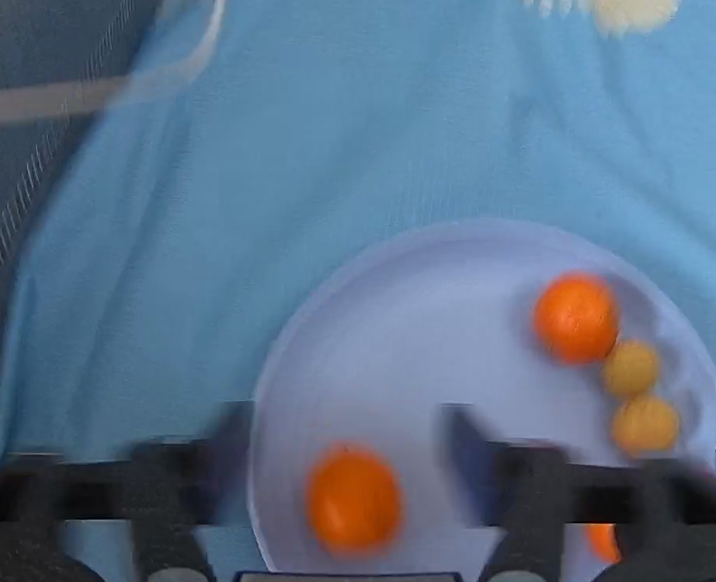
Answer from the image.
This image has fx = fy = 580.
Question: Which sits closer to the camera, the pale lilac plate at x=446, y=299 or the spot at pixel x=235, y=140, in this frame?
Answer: The pale lilac plate at x=446, y=299 is nearer the lens.

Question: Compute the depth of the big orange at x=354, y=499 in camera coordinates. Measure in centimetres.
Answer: That's 18.0 cm.

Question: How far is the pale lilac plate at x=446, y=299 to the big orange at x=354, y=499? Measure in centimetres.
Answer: The distance is about 9.7 cm.

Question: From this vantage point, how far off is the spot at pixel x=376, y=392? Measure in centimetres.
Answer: That's 22.4 cm.

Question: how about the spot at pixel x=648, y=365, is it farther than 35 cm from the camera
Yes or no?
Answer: No

